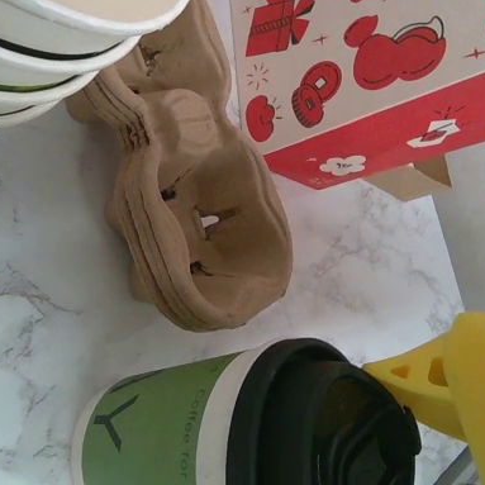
I can touch the takeout coffee cup at x=204, y=422 with my fingertips by moving 0.2 centimeters right, 8.2 centimeters down and 3.7 centimeters forward.
